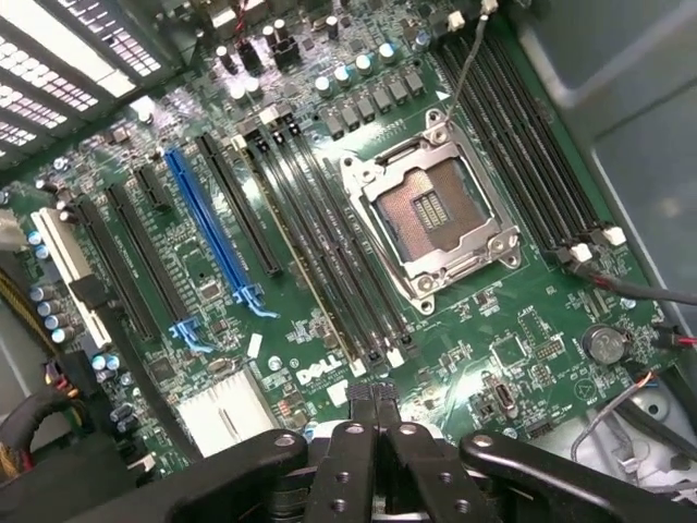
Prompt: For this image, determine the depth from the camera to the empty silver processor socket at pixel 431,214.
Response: 24.6 centimetres

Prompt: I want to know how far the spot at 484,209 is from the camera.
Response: 24.4 centimetres

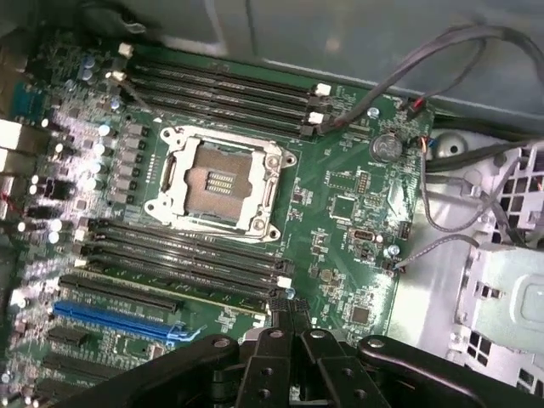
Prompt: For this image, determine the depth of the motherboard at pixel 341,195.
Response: 24.6 centimetres

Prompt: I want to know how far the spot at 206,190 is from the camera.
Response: 24.7 centimetres

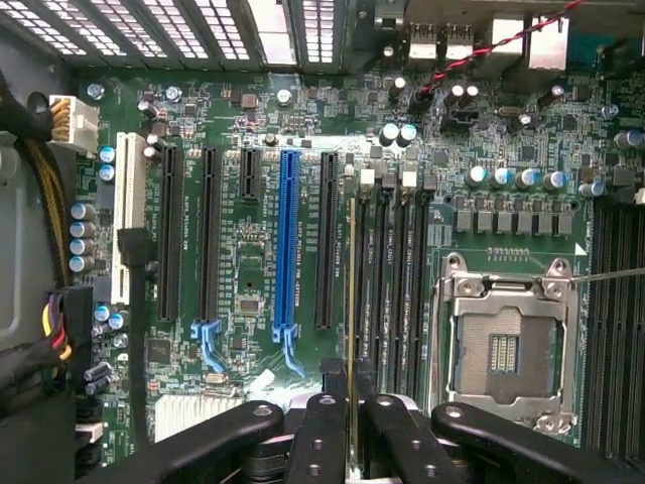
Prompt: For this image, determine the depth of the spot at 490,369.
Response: 20.6 centimetres

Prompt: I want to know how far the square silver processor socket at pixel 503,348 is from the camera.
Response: 20.6 centimetres

